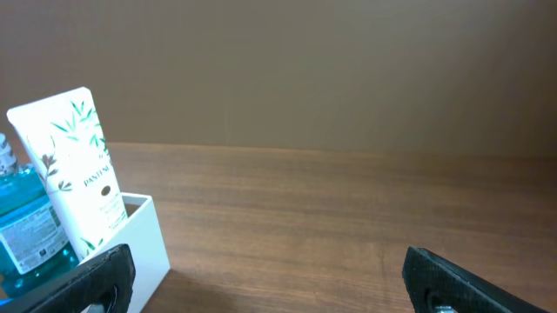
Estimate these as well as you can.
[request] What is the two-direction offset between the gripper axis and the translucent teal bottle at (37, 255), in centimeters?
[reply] You'd move 23.9 centimeters to the left and 13.5 centimeters down.
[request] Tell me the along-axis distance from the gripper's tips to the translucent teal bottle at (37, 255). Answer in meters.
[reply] Roughly 0.139 meters ahead of the tips.
